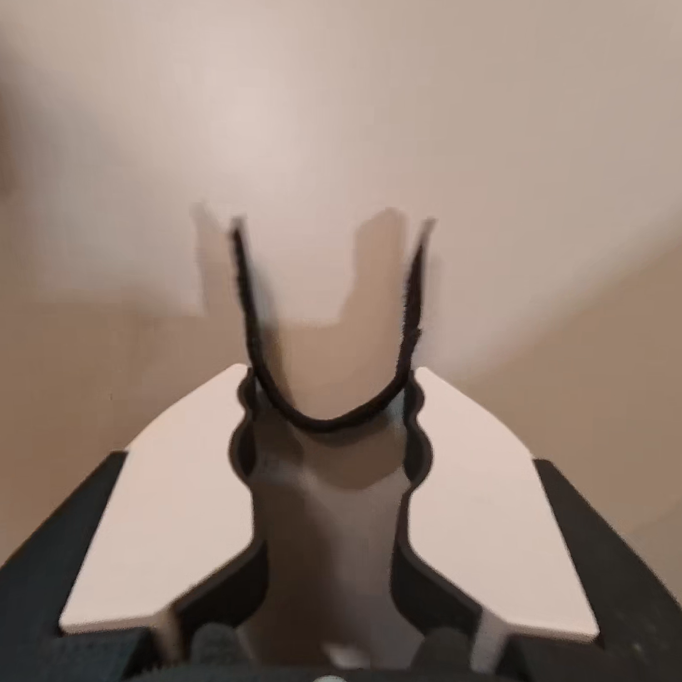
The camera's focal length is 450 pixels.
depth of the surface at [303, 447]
Approximately 15 cm.

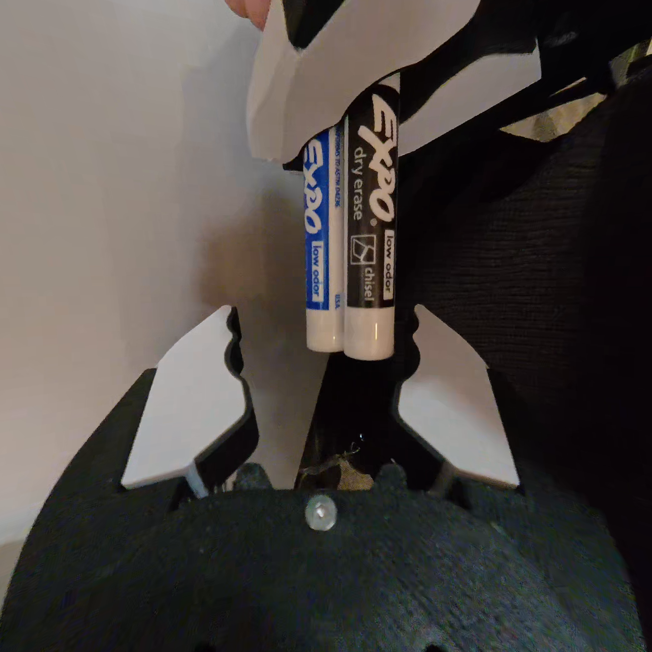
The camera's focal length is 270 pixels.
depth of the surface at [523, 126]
Approximately 123 cm.

